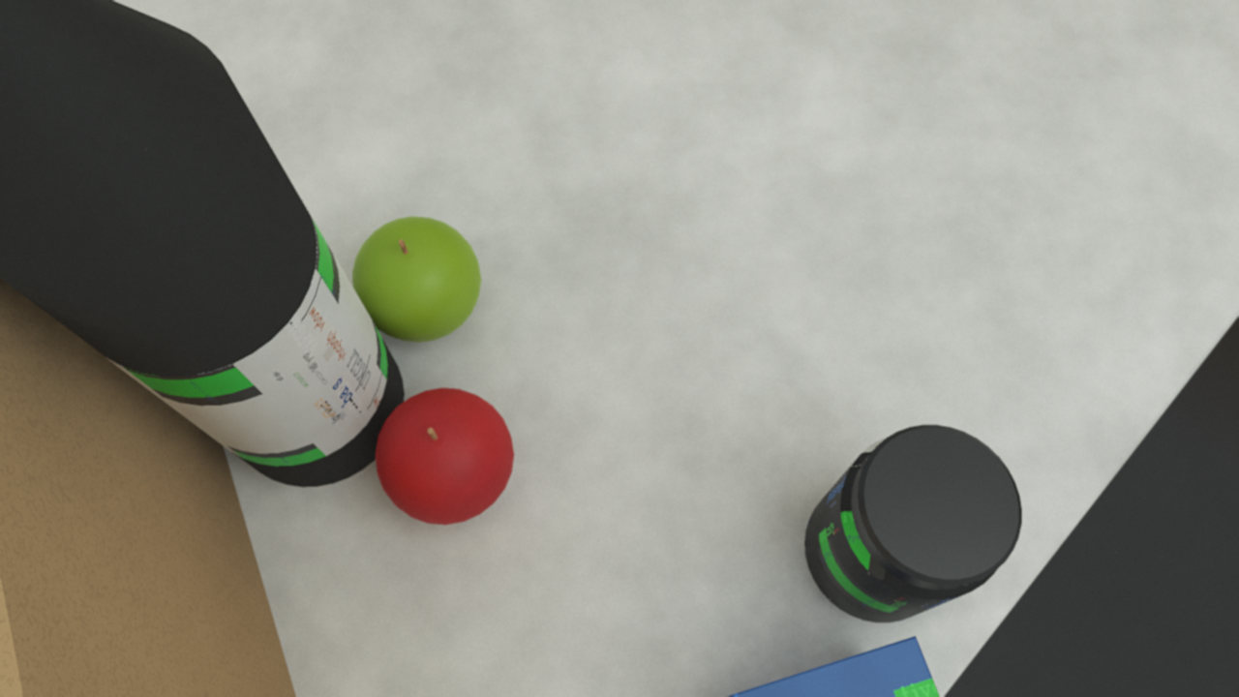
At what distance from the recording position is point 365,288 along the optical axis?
46.0cm

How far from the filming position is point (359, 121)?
0.55 meters

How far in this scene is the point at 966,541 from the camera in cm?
35.9

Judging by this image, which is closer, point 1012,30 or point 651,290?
point 651,290

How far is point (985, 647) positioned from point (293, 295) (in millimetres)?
1106

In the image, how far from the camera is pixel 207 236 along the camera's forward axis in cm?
27.4

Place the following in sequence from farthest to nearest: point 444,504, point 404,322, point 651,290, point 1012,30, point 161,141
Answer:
point 1012,30 → point 651,290 → point 404,322 → point 444,504 → point 161,141

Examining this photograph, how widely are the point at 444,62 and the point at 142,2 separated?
0.19 metres

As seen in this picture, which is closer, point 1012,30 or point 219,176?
point 219,176

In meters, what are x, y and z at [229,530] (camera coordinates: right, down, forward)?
(-0.177, 0.083, 0.437)

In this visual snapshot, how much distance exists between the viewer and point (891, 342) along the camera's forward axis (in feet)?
1.65

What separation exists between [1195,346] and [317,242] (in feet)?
1.44

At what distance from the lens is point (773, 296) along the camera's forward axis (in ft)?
1.68

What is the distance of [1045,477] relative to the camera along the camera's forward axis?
476mm

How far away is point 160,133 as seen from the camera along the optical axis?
25.2 centimetres

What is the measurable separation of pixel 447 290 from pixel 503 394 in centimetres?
6.4

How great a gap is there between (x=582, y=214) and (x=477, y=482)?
0.18 meters

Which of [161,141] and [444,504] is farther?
[444,504]

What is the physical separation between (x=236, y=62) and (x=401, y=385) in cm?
23.7

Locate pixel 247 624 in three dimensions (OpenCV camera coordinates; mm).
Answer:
(-158, 118, 409)

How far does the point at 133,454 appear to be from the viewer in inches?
14.10

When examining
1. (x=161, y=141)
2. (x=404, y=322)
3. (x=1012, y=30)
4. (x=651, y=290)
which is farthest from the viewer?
(x=1012, y=30)

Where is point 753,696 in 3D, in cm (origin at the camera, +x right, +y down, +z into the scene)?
(5.0, 13.0, 35.9)
